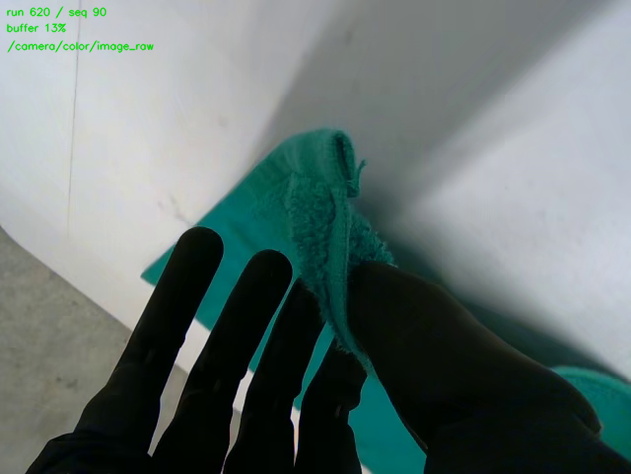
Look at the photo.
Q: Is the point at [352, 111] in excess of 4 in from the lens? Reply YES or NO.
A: YES
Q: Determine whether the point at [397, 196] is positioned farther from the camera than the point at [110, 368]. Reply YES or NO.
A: NO
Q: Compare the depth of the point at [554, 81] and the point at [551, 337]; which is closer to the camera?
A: The point at [554, 81], by the look of it.
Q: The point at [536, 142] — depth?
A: Roughly 6.4 in.
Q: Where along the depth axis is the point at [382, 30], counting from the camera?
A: 6.3 in or so.
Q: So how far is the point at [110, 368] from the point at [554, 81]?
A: Estimated: 25.6 in.
